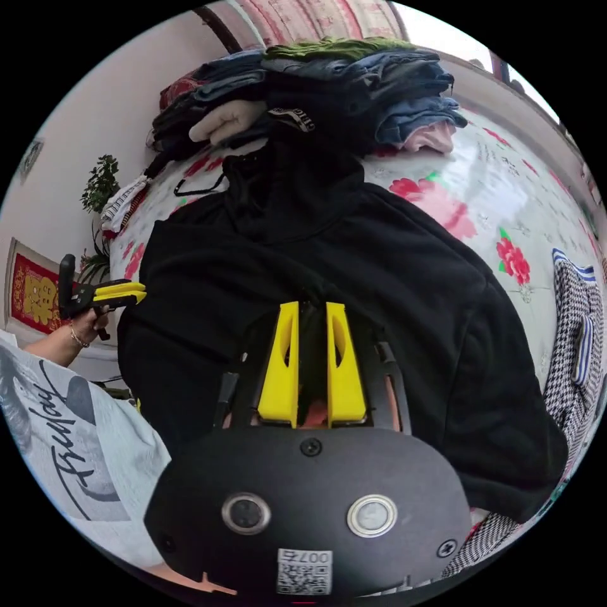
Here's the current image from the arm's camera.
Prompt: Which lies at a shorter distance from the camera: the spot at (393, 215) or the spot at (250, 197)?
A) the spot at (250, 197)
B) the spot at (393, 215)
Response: B

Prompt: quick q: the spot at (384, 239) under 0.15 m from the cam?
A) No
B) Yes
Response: A

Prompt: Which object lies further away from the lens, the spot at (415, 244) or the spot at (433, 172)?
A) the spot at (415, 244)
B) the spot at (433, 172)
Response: B

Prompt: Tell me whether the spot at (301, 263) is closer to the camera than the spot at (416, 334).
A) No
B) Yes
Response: A

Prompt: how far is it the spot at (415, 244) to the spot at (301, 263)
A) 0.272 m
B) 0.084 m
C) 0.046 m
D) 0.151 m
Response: D

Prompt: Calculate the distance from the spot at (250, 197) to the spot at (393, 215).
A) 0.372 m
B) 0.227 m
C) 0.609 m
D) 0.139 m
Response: B

